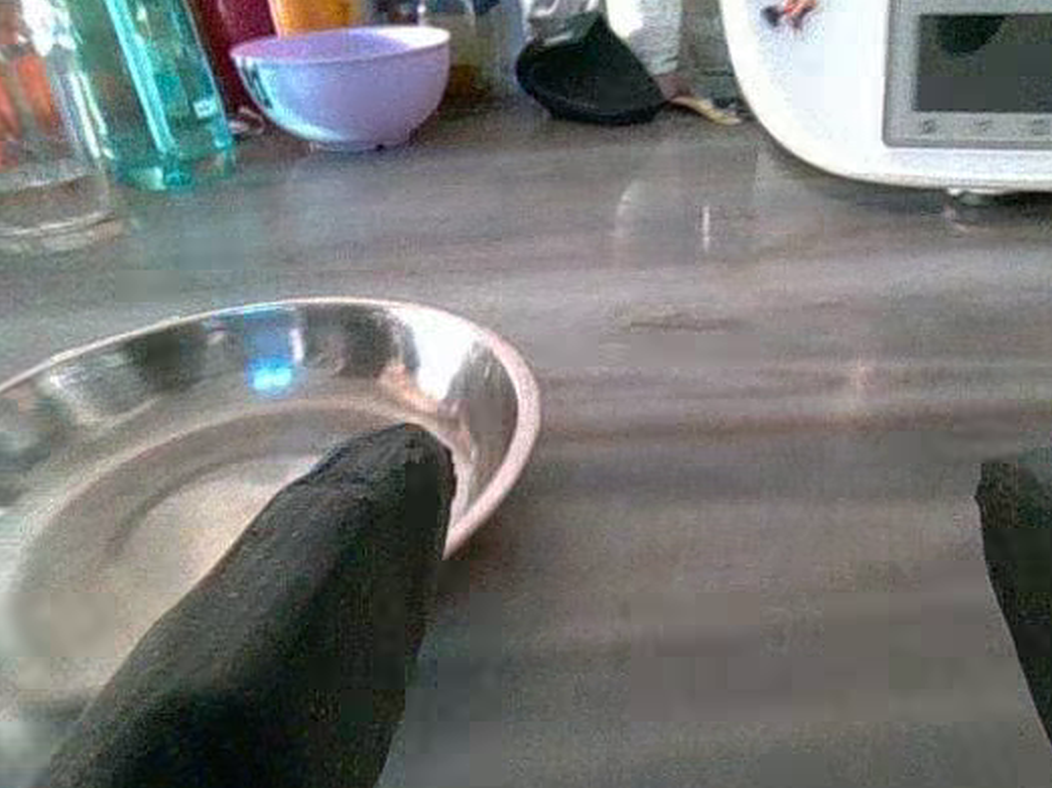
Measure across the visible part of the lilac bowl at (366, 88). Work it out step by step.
True size: about 12.0 cm
Endpoints: (248, 88), (444, 88)
Apparent size = 444 - 248 = 196 px
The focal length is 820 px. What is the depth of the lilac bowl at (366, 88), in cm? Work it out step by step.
Depth = focal length * true size / apparent size = 820 * 12.0 / 196 = 50.2 cm
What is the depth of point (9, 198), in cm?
39.0
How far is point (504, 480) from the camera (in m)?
0.17
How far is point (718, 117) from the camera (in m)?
0.54
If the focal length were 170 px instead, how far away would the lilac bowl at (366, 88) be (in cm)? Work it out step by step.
Depth = focal length * true size / apparent size = 170 * 12.0 / 196 = 10.4 cm
